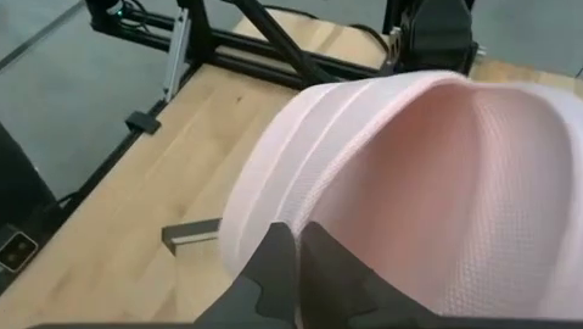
(1) Report the depth value at the surface at (352, 207). [cm] Just the number.
Solution: 15.8
(2) The surface at (541, 22) is how far from the camera, in cm? Just the number.
Solution: 215.7
(3) If you stretched a string from the surface at (113, 17) straight to the surface at (337, 12), how long would it be, in cm? Just the number.
Solution: 166.1
(4) Give an estimate of the distance between the surface at (511, 157) and the surface at (541, 22). [cm] Just the number.
Solution: 246.1
(5) Tell me how far into the scene the surface at (544, 325) sits, measured from the camera. [cm] Just the number.
Solution: 3.7
(6) Is the surface at (113, 17) nearer to the point the photo was taken from than the surface at (257, 91)? Return a boolean.
Solution: False
(7) What distance separates the surface at (352, 207) from the surface at (257, 91), in cm? Just the number.
Solution: 53.3
